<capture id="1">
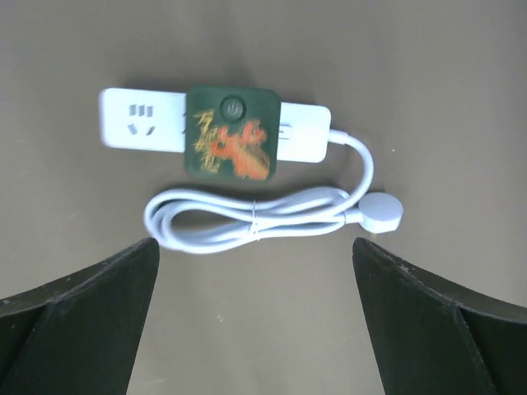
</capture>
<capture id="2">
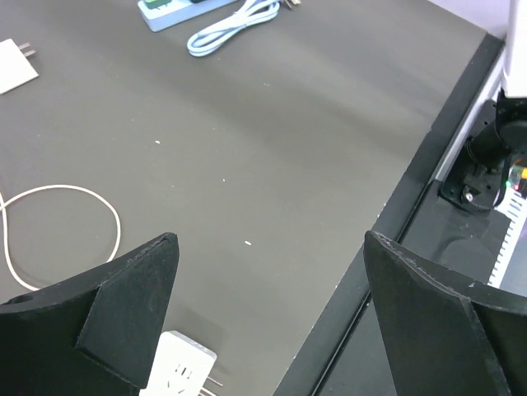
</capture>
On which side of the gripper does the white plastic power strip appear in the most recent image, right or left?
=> Right.
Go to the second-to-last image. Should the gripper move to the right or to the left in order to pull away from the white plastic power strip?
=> Right.
